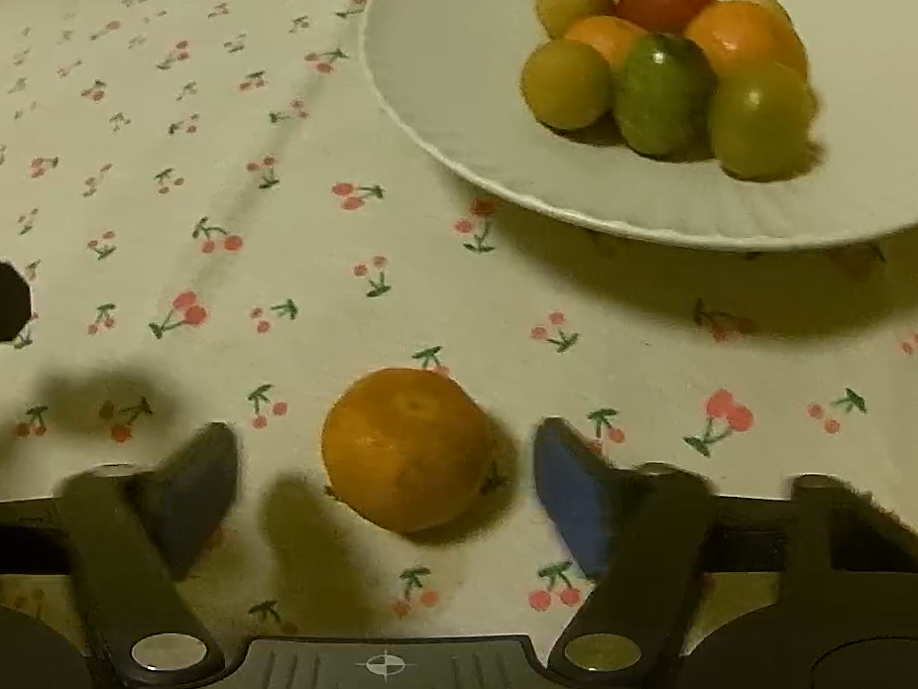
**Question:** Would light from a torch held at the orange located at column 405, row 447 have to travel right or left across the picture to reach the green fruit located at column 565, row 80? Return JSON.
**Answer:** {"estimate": "right"}

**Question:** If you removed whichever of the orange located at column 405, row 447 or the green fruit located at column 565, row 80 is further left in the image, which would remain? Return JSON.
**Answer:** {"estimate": "the green fruit"}

